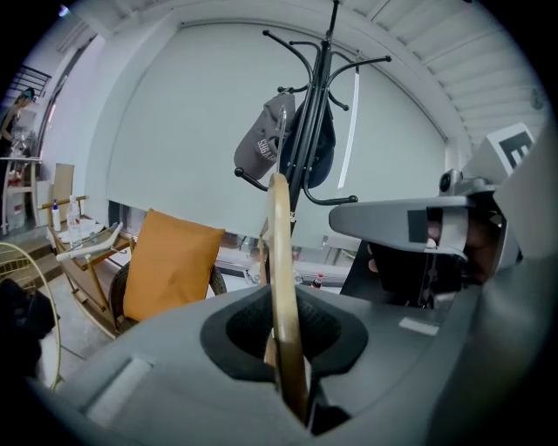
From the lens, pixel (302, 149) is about 0.285 metres away.
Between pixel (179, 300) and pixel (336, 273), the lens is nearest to pixel (179, 300).
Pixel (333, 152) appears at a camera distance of 0.312 metres.
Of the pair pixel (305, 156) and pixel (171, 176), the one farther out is pixel (171, 176).
